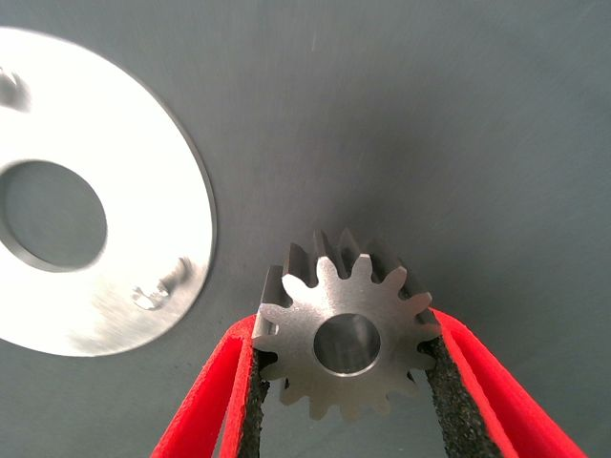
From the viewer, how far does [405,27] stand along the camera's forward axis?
13.0 centimetres

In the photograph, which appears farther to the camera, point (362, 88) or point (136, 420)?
point (136, 420)

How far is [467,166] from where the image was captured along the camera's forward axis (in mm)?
148

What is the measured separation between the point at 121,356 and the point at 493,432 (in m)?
0.17

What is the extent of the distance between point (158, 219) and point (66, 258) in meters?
0.05

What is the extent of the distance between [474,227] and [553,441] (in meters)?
0.11

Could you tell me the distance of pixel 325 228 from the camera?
6.15 inches

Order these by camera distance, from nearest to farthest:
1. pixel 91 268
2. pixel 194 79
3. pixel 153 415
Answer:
pixel 194 79
pixel 91 268
pixel 153 415

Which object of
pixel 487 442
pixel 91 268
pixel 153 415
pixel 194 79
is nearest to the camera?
pixel 487 442

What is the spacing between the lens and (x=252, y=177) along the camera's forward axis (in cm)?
14.9

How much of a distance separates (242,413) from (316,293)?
2.6 centimetres

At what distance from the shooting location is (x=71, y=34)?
0.13 meters

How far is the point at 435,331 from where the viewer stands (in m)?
0.08

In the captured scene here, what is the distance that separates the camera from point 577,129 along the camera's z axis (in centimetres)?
14.3

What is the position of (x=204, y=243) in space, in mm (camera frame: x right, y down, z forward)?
(-42, 3, 152)

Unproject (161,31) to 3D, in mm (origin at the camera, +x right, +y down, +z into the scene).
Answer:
(-52, -72, 130)

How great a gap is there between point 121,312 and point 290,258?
116 millimetres

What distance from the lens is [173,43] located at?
0.13 m

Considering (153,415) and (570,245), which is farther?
(153,415)

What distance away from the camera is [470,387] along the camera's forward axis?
68mm

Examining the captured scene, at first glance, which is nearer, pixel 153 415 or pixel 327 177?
pixel 327 177

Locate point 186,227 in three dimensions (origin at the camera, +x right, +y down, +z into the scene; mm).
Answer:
(-49, -3, 150)

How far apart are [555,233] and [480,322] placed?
0.169 ft
